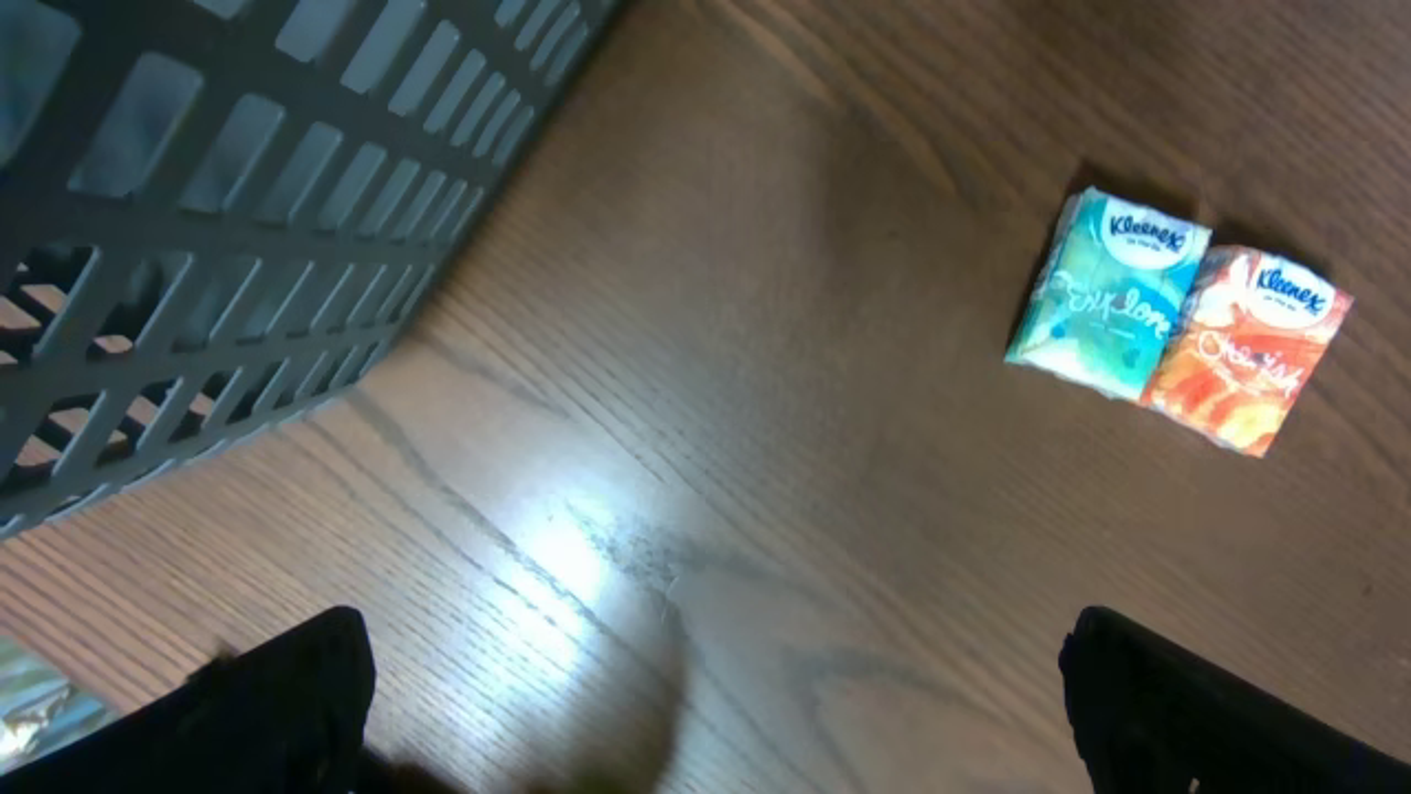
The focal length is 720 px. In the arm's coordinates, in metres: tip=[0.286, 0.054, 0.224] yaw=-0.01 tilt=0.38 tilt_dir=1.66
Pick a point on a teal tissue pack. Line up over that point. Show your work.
Teal tissue pack: pixel (1094, 334)
Spot straight below the gripper: (728, 432)
Error right in the image: about 0.146 m
Error up in the image: about 0.046 m
Image right, in the arm's axes = (cos(yaw), sin(yaw)) = (cos(-0.01), sin(-0.01)) = (1.000, -0.010)
Image up, in the arm's axes = (-sin(yaw), cos(yaw)) = (0.010, 1.000)
Move = error right * image right + error up * image up = 0.146 * (1.000, -0.010) + 0.046 * (0.010, 1.000) = (0.146, 0.045) m
Goal = tip + move = (0.286, 0.054) + (0.146, 0.045) = (0.432, 0.099) m
Length of the move = sqrt(0.146^2 + 0.045^2) = 0.153 m
Lined up before the move (within 0.02 m)? 0.153 >= 0.02, so no
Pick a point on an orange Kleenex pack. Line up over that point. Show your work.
Orange Kleenex pack: pixel (1266, 312)
Spot straight below the gripper: (728, 432)
Error right in the image: about 0.211 m
Error up in the image: about 0.056 m
Image right, in the arm's axes = (cos(yaw), sin(yaw)) = (cos(-0.01), sin(-0.01)) = (1.000, -0.010)
Image up, in the arm's axes = (-sin(yaw), cos(yaw)) = (0.010, 1.000)
Move = error right * image right + error up * image up = 0.211 * (1.000, -0.010) + 0.056 * (0.010, 1.000) = (0.212, 0.054) m
Goal = tip + move = (0.286, 0.054) + (0.212, 0.054) = (0.498, 0.108) m
Length of the move = sqrt(0.212^2 + 0.054^2) = 0.219 m
Lined up before the move (within 0.02 m)? 0.219 >= 0.02, so no
